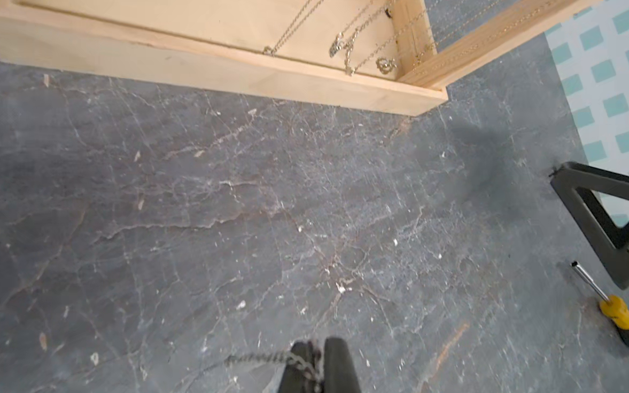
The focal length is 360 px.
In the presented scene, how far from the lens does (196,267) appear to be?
7.77 inches

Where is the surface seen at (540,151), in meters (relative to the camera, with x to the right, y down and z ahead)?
(0.302, -0.058, 0.477)

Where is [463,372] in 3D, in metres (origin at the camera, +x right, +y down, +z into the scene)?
(0.118, 0.130, 0.298)

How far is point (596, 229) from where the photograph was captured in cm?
26.1

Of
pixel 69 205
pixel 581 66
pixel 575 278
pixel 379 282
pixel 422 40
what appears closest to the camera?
pixel 69 205

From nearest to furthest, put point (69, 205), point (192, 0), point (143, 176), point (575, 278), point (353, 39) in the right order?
point (69, 205) → point (143, 176) → point (192, 0) → point (353, 39) → point (575, 278)

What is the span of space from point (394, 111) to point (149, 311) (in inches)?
9.35

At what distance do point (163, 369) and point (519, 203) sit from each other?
391mm

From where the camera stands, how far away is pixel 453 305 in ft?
1.017

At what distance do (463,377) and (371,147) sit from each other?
0.186 metres

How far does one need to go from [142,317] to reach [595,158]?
2.414 ft

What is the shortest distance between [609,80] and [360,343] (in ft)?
2.137

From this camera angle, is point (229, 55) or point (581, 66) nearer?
point (229, 55)

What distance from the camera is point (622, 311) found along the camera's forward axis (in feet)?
1.464

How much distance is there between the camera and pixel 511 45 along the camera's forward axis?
24.9 cm

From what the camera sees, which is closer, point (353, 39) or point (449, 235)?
point (353, 39)

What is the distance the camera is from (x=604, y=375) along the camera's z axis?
43.1cm

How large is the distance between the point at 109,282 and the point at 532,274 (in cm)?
39.7

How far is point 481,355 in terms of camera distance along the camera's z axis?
1.035 feet

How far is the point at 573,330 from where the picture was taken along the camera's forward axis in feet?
1.364

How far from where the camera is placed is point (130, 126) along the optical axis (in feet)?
0.630

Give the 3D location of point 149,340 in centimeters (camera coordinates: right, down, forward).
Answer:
(-7.9, 6.4, 17.9)

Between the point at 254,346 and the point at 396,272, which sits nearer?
the point at 254,346
